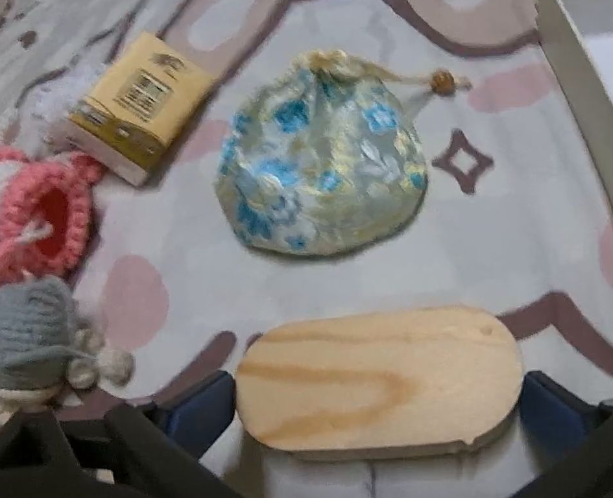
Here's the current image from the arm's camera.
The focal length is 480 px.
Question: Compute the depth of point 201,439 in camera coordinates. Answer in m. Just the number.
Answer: 0.115

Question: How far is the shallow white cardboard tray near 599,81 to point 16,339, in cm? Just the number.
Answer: 24.5

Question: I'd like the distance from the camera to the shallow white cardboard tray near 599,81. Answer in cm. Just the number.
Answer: 14.5

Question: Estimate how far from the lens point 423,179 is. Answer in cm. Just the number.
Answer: 19.7

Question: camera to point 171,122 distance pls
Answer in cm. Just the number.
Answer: 24.4

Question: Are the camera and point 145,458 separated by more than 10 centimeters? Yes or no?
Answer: no

